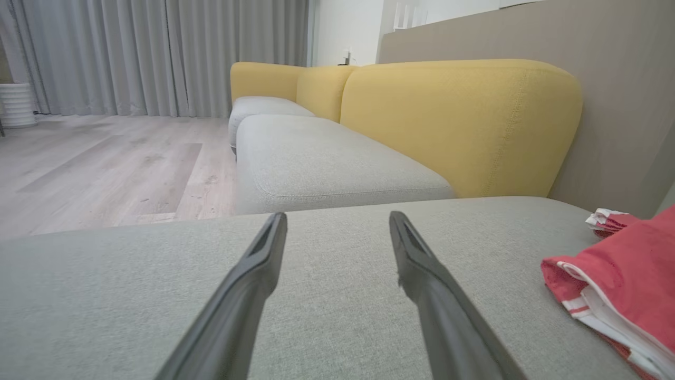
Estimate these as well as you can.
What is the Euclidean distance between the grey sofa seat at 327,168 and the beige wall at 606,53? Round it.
32in
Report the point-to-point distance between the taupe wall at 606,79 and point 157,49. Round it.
147in
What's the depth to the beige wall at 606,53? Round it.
25in
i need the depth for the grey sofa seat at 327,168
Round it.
26in
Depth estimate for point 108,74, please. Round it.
108in
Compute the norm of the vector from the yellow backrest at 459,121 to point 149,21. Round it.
138in
